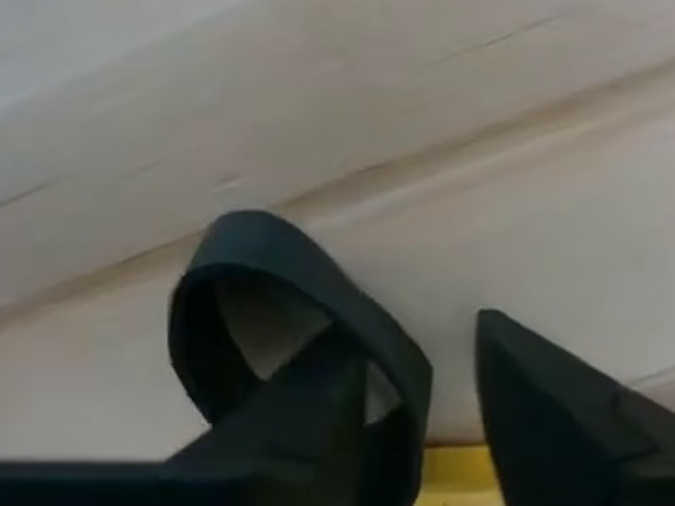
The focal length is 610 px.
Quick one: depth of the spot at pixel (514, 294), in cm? 10.3 cm
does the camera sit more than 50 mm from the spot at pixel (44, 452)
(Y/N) Y
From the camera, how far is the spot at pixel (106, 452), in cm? 12.2 cm
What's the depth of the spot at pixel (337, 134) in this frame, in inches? 3.7 in
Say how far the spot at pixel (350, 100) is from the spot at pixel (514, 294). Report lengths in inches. 1.7 in
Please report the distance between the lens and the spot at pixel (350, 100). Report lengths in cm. 9.1 cm
